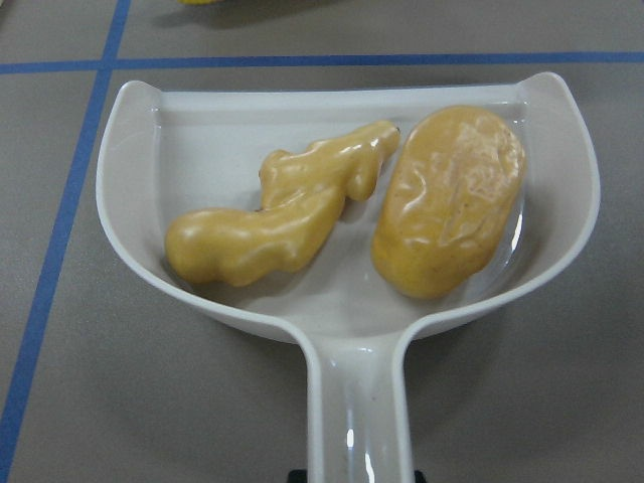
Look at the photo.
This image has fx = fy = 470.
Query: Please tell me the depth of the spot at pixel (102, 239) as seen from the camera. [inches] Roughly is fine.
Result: ~10 inches
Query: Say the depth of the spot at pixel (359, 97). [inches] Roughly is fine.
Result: ~11 inches
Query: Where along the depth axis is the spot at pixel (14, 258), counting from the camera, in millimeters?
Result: ~250 millimeters
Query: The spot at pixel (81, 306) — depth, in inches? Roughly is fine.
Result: ~9 inches
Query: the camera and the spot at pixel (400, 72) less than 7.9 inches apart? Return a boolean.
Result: False
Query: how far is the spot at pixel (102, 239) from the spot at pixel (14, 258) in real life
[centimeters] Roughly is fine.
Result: ~5 centimeters
